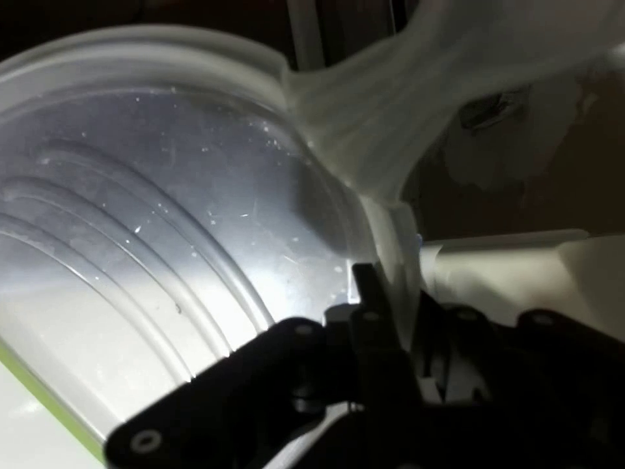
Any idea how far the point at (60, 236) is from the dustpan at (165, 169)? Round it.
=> 0.06 m
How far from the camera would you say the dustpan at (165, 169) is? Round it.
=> 0.20 m
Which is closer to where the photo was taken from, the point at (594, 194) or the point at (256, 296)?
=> the point at (256, 296)
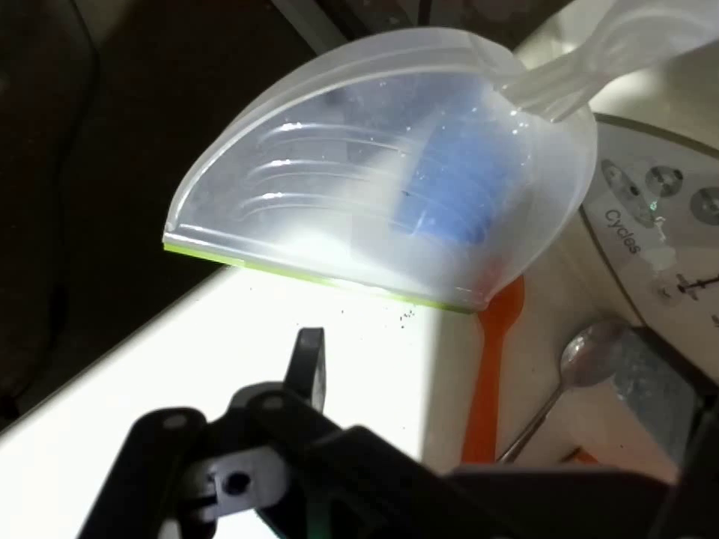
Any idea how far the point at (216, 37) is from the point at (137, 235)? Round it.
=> 0.48 m
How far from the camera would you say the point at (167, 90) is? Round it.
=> 1.26 m
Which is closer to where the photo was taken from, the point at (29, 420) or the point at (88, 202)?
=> the point at (29, 420)
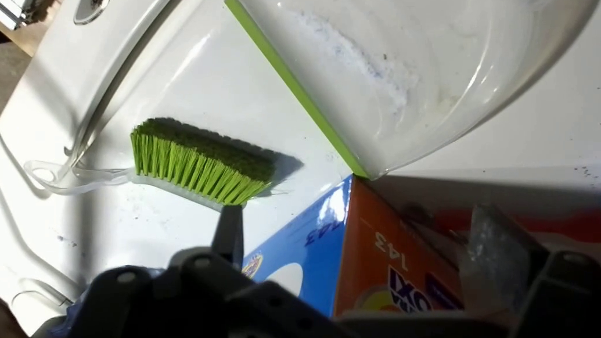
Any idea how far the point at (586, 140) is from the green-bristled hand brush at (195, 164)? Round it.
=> 0.34 m
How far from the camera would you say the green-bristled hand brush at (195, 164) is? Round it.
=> 0.41 m
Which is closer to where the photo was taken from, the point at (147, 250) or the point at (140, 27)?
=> the point at (140, 27)
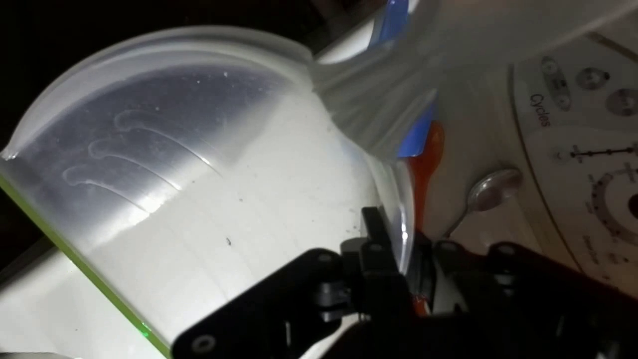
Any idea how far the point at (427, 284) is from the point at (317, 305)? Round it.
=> 0.04 m
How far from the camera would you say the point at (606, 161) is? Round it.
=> 0.29 m
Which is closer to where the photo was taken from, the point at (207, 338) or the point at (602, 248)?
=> the point at (207, 338)
